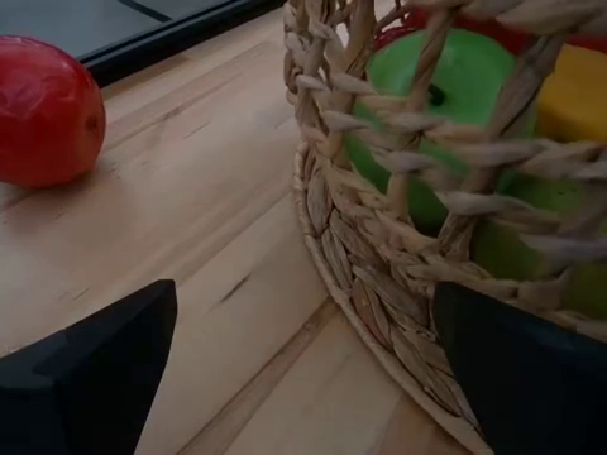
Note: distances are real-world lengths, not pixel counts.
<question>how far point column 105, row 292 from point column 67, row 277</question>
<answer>2.2 centimeters</answer>
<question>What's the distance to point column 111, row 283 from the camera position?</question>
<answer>19.0 centimeters</answer>
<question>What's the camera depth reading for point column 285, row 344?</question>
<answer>18.0 centimeters</answer>
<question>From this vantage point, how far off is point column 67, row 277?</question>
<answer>19.0 centimeters</answer>
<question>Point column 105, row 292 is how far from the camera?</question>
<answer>18.7 centimeters</answer>
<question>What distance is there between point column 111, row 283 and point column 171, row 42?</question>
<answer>23.6 centimeters</answer>
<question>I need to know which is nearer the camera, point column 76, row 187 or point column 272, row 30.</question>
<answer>point column 76, row 187</answer>
